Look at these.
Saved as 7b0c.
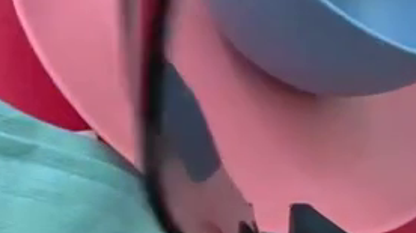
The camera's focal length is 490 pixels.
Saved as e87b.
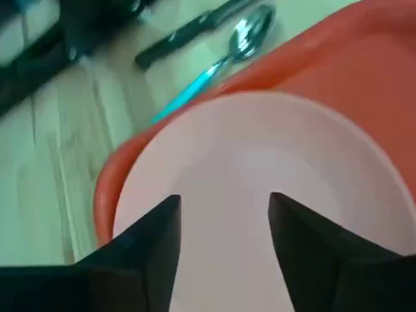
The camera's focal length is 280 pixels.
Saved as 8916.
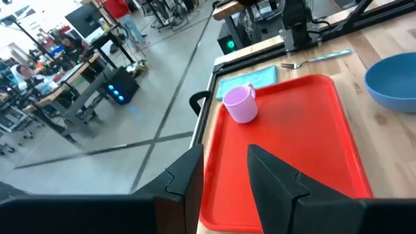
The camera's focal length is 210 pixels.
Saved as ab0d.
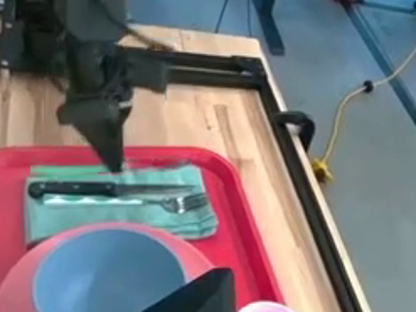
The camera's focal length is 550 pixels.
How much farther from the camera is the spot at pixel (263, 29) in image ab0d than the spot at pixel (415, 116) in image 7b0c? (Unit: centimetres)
283 cm.
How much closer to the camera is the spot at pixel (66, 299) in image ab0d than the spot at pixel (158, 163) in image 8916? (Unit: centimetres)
150 cm.
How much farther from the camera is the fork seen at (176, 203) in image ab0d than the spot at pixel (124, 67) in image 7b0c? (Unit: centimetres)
58 cm.
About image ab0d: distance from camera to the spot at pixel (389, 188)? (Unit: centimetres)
225 cm.
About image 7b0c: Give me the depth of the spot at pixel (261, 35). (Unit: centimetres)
19 cm.
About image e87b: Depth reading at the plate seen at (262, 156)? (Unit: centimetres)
25 cm.
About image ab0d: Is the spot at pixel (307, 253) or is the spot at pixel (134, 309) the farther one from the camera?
The spot at pixel (307, 253).
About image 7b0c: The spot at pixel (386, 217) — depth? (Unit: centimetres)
21 cm.
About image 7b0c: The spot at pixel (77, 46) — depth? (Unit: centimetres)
19 cm.
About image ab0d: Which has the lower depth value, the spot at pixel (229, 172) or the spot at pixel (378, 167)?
The spot at pixel (229, 172).
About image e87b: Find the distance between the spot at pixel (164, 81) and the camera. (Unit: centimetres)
32 cm.
